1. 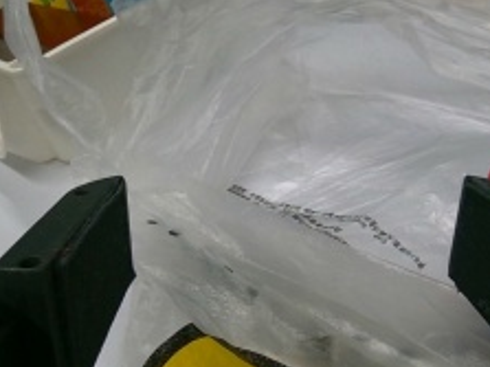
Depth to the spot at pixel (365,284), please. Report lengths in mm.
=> 143 millimeters
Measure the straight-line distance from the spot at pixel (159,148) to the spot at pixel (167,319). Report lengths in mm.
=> 101 millimeters
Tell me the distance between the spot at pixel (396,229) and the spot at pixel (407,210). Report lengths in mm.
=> 17 millimeters
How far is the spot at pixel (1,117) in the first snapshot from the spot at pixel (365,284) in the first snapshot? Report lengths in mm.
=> 239 millimeters
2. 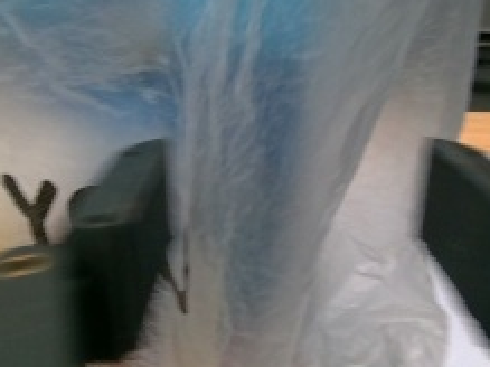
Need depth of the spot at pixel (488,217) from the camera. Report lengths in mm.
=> 76 millimeters
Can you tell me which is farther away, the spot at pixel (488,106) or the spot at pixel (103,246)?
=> the spot at pixel (488,106)
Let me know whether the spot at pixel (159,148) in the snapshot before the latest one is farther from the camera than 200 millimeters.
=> yes
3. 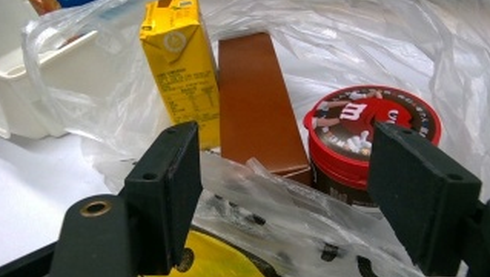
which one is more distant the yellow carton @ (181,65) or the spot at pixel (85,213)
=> the yellow carton @ (181,65)
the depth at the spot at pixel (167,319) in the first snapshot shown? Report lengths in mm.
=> 167 millimeters
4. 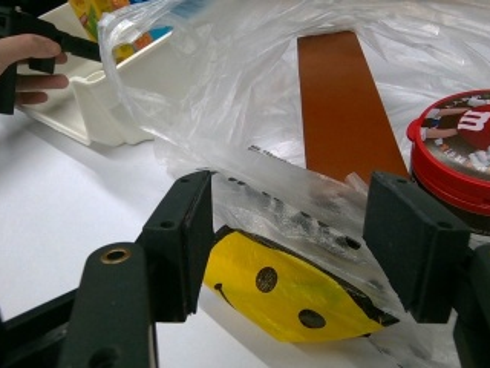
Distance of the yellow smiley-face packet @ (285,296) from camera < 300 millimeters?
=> yes
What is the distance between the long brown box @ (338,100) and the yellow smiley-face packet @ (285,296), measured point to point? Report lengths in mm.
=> 124 millimeters
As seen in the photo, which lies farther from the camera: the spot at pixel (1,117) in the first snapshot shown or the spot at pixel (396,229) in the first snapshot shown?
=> the spot at pixel (1,117) in the first snapshot shown
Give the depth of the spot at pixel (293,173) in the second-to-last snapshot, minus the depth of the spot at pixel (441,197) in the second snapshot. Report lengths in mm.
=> 86 millimeters
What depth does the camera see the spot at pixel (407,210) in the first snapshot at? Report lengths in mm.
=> 224 millimeters
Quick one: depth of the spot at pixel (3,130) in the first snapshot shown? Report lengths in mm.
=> 290 millimeters
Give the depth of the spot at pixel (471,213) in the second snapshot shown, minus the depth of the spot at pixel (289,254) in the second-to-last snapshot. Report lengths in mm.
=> -74 millimeters
